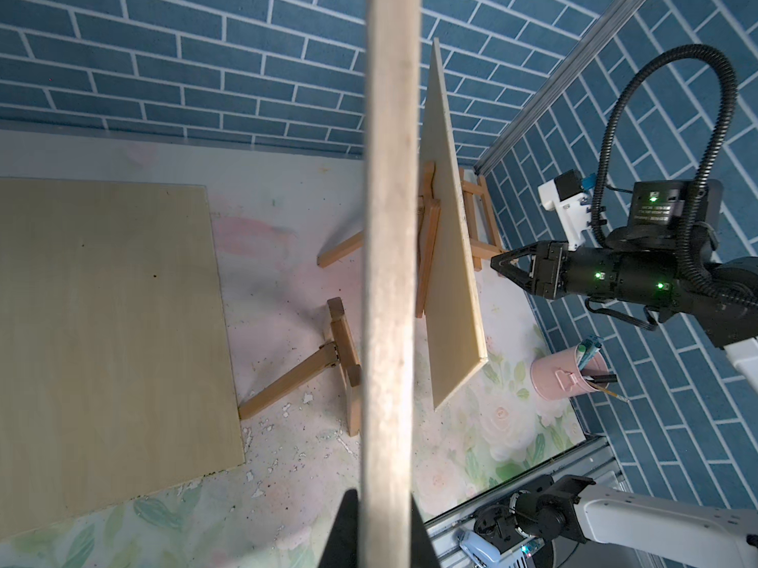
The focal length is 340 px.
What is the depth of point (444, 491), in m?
0.597
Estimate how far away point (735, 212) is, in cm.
57.6
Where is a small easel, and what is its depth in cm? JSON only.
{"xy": [328, 354], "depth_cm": 37.8}
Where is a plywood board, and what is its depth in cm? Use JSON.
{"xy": [90, 409], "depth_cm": 43.7}
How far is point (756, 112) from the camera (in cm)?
54.5
